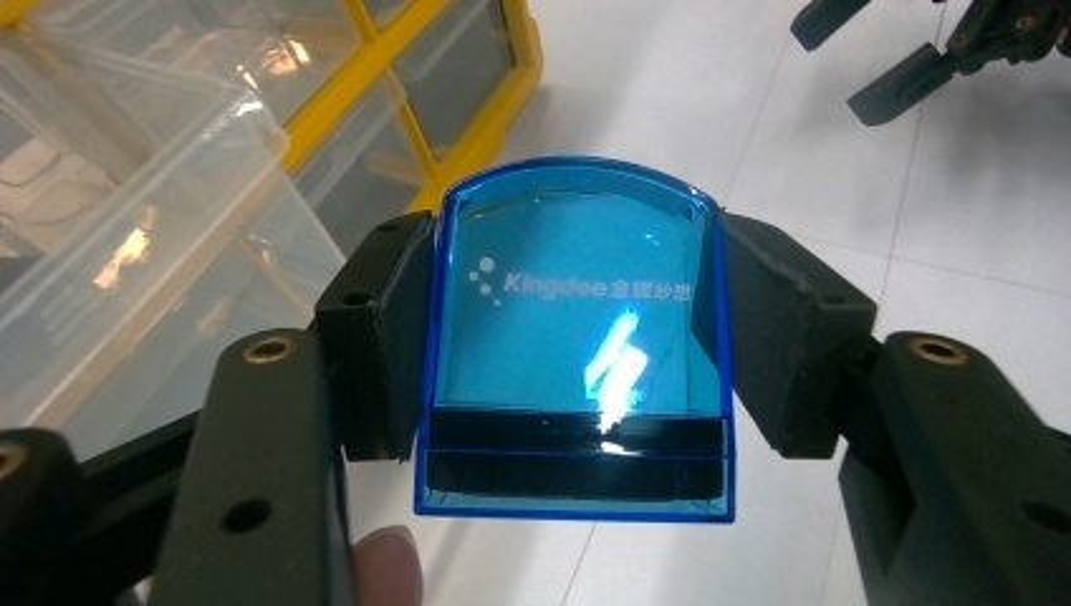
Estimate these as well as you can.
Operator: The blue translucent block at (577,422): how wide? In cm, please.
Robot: Best guess: 5.1 centimeters.
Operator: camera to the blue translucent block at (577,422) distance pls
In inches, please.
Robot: It's 3.6 inches away.
